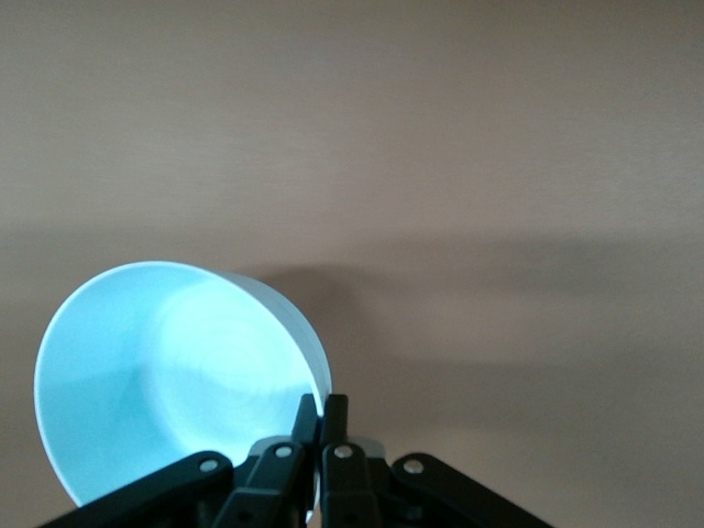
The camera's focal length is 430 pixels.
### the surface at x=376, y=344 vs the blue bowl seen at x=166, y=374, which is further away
the surface at x=376, y=344

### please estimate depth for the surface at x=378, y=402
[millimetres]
230 millimetres

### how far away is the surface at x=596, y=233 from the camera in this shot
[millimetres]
212 millimetres

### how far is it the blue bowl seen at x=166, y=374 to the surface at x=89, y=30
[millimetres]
180 millimetres

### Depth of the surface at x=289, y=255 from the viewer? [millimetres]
224 millimetres

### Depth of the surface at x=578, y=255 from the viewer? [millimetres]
214 millimetres

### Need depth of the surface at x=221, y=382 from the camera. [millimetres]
190 millimetres

